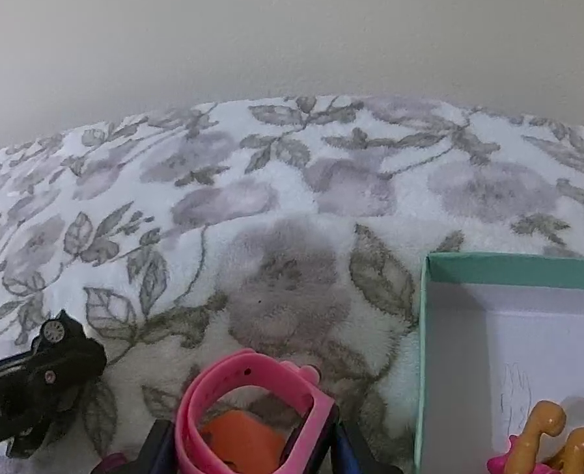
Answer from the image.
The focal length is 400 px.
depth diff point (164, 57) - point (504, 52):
10.5 cm
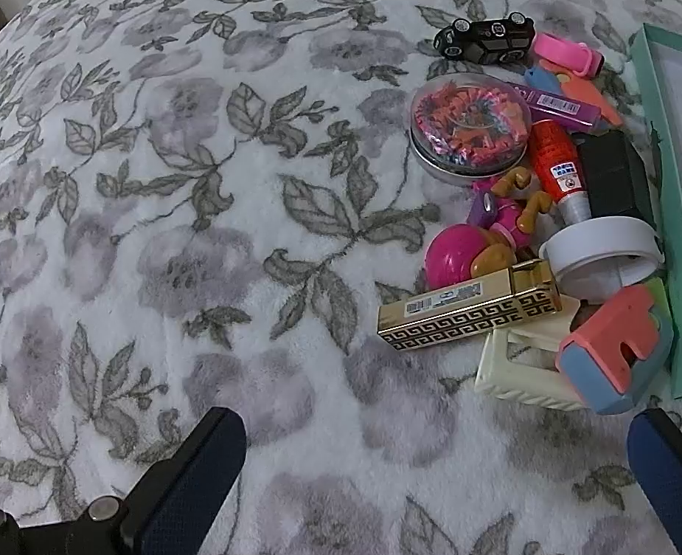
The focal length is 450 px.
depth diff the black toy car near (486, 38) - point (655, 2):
-5.6 cm
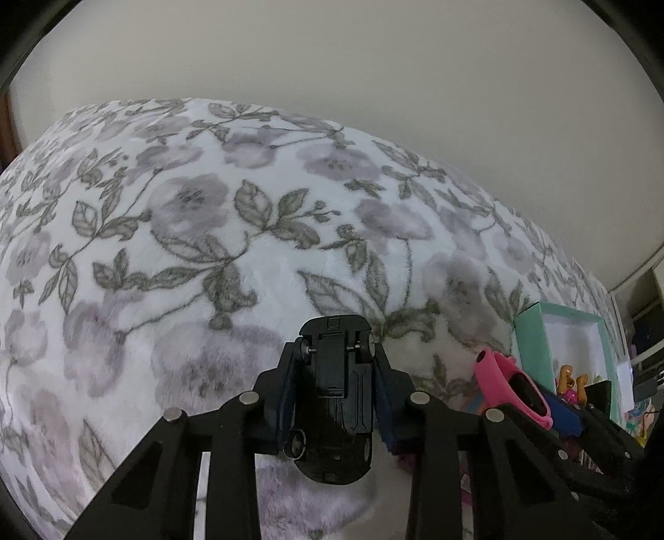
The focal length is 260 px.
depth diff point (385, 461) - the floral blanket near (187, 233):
-3.6 cm
